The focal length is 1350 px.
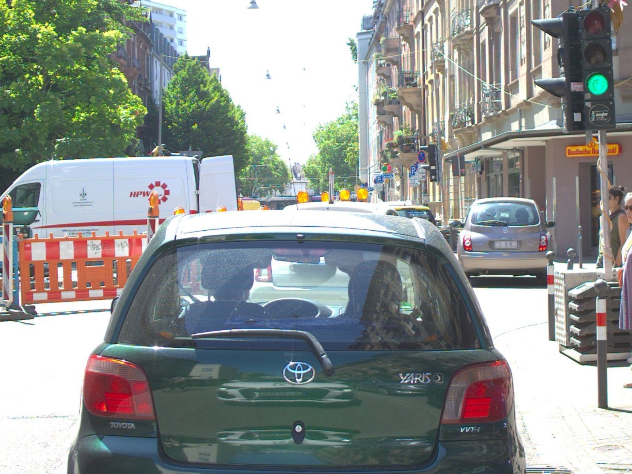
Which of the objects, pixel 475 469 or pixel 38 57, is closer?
pixel 475 469

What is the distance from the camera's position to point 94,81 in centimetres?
4021

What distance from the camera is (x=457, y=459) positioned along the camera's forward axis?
4.44m

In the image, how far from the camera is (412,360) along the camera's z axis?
459 cm

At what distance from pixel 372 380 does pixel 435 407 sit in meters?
0.24

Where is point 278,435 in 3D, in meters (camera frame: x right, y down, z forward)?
(-0.12, 0.64, 4.41)

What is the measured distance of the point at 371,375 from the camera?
4454 mm

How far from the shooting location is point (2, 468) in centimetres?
797

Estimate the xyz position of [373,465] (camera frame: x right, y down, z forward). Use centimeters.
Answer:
(19, 74, 443)

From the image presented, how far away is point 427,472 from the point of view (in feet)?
14.6

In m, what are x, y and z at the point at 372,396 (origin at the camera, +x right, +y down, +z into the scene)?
(0.18, 0.52, 4.44)

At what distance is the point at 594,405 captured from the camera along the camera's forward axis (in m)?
10.4

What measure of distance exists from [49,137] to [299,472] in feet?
131

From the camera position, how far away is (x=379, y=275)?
220 inches

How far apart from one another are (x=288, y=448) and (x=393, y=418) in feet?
1.20

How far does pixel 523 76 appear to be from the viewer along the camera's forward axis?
4218cm

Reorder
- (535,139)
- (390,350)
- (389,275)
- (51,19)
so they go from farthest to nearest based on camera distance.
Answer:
(51,19)
(535,139)
(389,275)
(390,350)

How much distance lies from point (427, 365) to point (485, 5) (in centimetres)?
4861

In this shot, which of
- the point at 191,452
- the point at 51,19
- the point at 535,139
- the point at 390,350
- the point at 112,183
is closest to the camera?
the point at 191,452

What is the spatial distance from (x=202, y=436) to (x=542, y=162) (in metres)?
34.8

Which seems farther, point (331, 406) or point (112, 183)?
point (112, 183)

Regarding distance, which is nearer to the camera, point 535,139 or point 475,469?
point 475,469

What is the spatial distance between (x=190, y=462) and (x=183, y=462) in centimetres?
4
